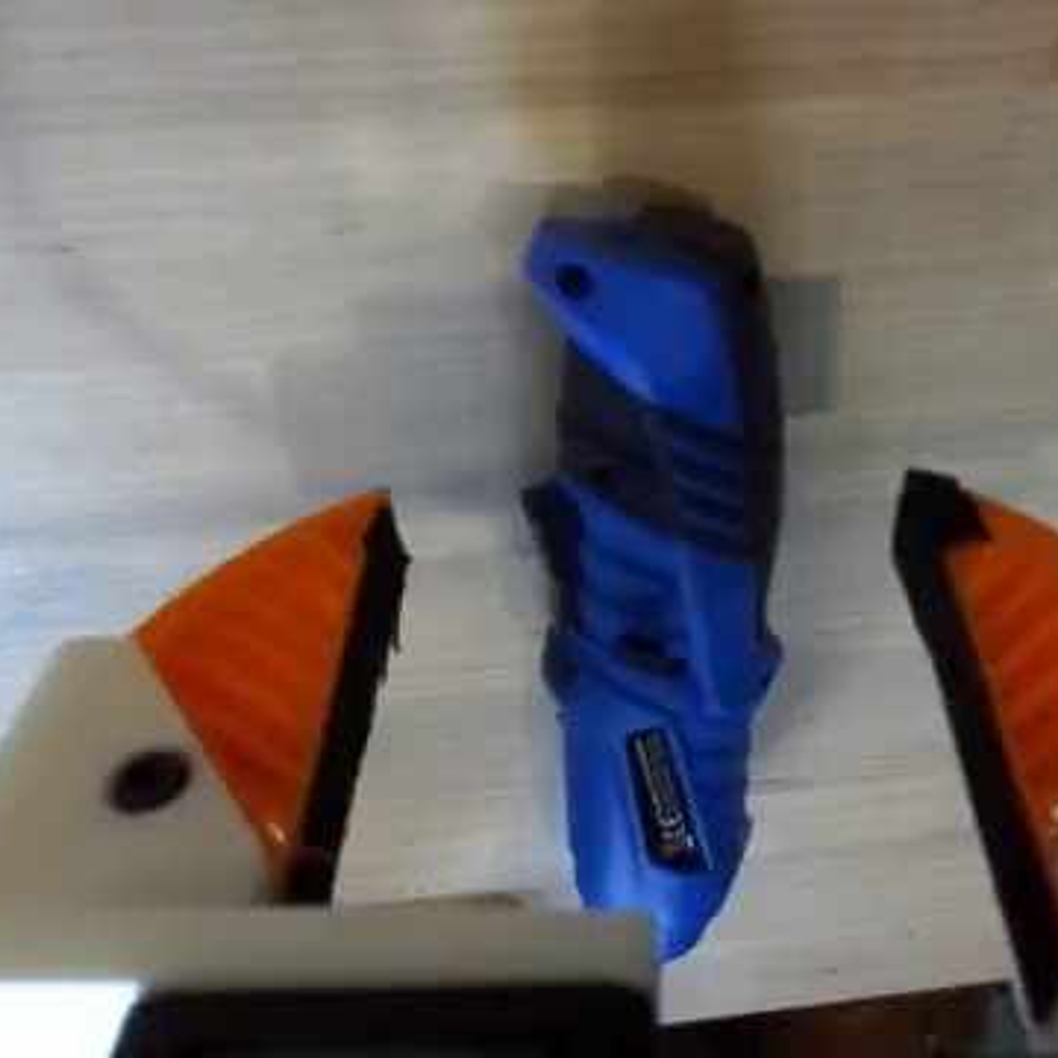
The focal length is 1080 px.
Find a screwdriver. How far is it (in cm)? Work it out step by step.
Position in the image: (653, 630)
Edge pixels: (547, 571), (770, 574)
Size in pixels = √((770 − 547)² + (574 − 571)²) = 223 px
Actual size ≈ 4.8 cm
Depth = focal length × actual size / size in pixels = 1080 × 4.8 / 223 = 23.2 cm
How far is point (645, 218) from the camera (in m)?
0.216
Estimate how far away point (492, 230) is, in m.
0.223
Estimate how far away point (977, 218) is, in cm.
23.5
